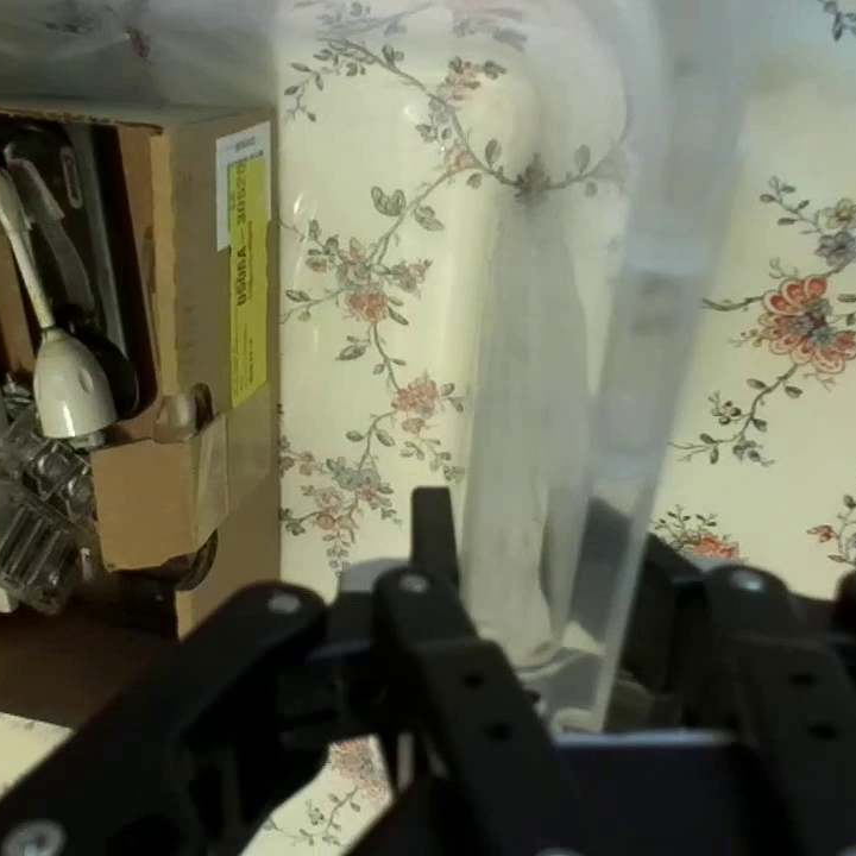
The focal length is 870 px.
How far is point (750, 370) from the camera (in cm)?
36.2
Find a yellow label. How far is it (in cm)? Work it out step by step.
Position in the image: (247, 174)
Endpoints: (246, 160), (251, 394)
Size in pixels = sqrt((251 - 246)^2 + (394 - 160)^2) = 234 px
Actual size: about 10.0 cm
Depth = focal length * actual size / size in pixels = 870 * 10.0 / 234 = 37.2 cm
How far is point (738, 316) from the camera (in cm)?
35.4
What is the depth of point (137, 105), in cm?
36.3
